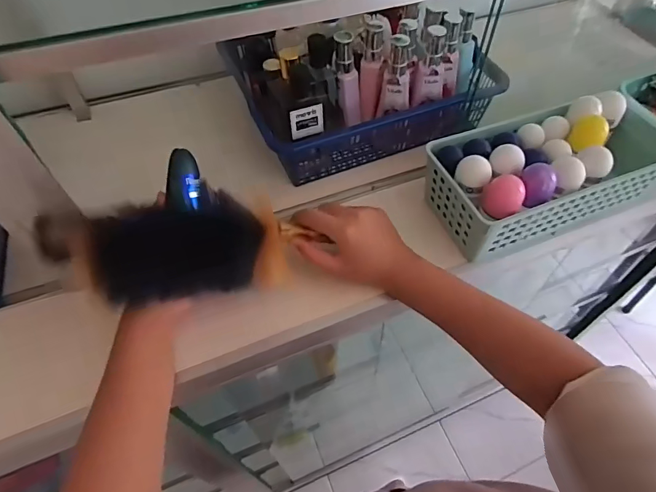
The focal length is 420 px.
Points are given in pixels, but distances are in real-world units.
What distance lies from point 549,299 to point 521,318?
1.06 meters

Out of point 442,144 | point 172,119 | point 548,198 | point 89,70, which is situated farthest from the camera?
point 172,119

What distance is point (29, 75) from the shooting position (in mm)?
600

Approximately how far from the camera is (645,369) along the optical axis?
4.743ft

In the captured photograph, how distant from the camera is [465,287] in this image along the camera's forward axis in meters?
0.43

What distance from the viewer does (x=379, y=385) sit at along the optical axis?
4.027 feet

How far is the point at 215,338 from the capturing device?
0.45 meters

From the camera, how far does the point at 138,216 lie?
413mm

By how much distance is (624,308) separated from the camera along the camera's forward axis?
151.8 centimetres

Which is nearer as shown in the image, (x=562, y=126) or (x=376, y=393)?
(x=562, y=126)

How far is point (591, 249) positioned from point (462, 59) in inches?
56.63

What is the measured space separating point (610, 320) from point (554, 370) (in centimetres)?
137.7

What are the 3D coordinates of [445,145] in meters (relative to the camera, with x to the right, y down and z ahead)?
(0.138, -0.118, 0.484)

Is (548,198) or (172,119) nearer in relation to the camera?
(548,198)

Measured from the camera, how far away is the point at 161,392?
0.40m

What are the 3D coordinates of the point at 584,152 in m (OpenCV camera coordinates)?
(0.291, -0.106, 0.457)

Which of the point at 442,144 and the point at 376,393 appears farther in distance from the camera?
the point at 376,393

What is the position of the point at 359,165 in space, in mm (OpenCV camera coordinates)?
(45, -113, 590)

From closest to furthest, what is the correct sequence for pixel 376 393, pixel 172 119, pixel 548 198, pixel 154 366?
pixel 154 366
pixel 548 198
pixel 172 119
pixel 376 393

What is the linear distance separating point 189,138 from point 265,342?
0.43 metres

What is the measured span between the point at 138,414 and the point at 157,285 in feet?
0.38

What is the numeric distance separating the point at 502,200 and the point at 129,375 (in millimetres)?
398

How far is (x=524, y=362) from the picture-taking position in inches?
16.08
